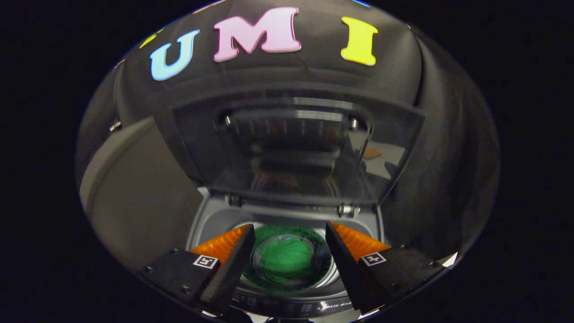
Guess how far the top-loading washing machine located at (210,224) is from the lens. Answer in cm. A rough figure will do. 25 centimetres
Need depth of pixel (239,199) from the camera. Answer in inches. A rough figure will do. 11 inches
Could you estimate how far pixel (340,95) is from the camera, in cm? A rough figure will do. 13 centimetres
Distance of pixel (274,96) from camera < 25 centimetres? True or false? true
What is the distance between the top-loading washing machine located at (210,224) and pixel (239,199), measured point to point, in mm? 90 millimetres
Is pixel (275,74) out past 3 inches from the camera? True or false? true
